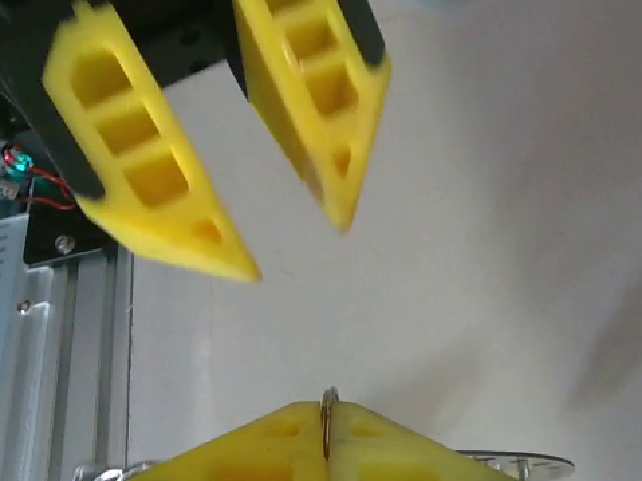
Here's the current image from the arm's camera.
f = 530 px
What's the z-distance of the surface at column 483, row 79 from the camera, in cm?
~39.0 cm
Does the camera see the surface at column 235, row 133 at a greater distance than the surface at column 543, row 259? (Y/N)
Y
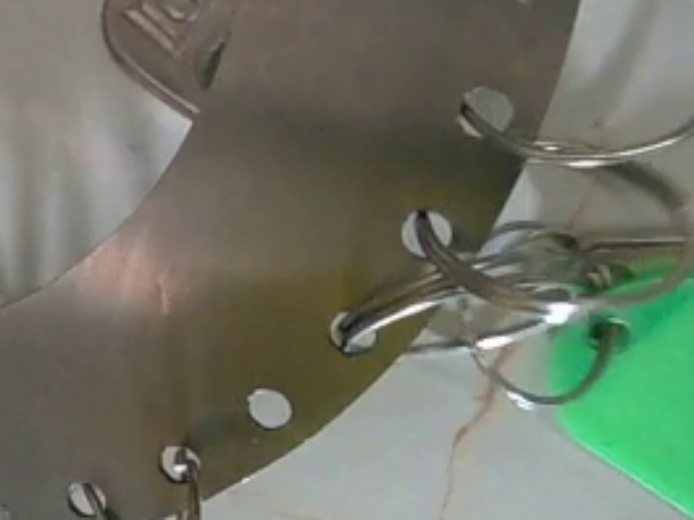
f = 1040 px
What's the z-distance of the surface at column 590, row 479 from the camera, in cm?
~11.5 cm
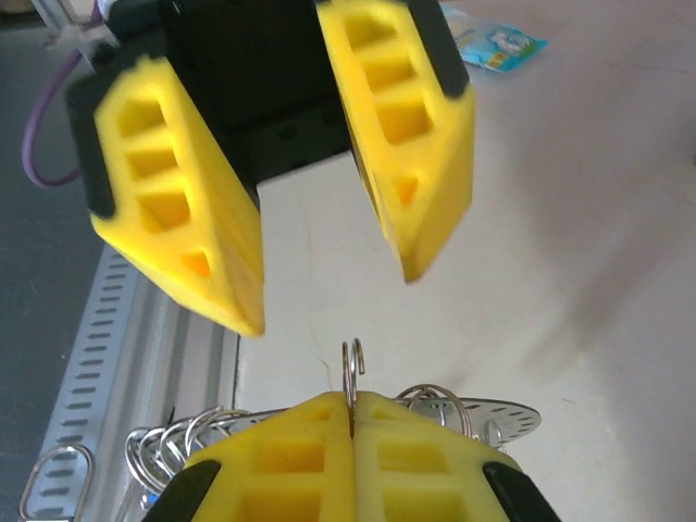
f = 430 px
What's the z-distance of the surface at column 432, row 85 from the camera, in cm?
~8.8 cm
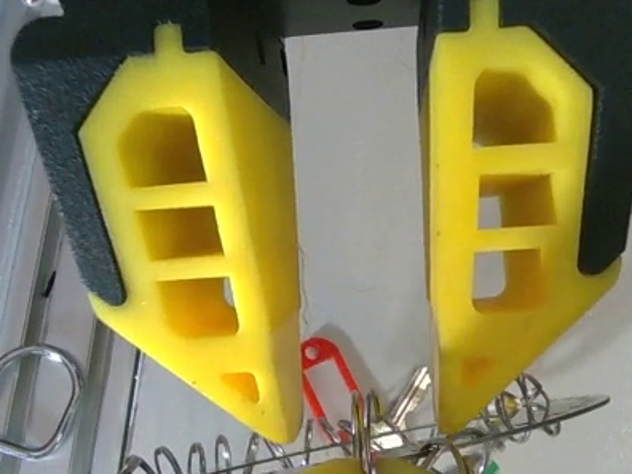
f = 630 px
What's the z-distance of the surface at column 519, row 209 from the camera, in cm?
~9.1 cm
